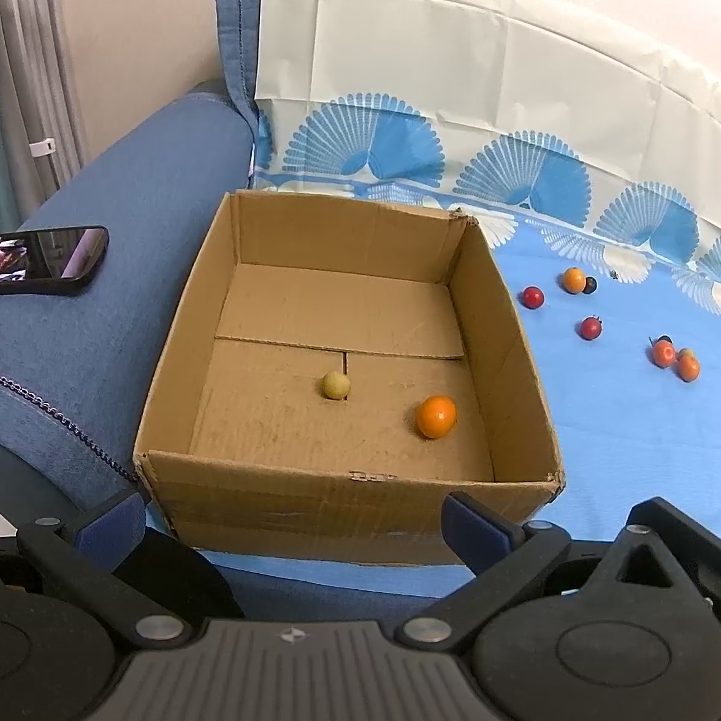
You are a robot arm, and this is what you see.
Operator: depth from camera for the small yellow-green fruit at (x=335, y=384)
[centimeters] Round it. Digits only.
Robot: 43
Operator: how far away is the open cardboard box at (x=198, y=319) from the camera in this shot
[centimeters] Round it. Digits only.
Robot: 40
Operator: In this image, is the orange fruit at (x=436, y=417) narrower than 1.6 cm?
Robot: no
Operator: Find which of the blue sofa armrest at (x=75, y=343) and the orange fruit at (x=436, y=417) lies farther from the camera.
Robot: orange fruit
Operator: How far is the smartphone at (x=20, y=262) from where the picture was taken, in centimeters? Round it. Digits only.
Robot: 32
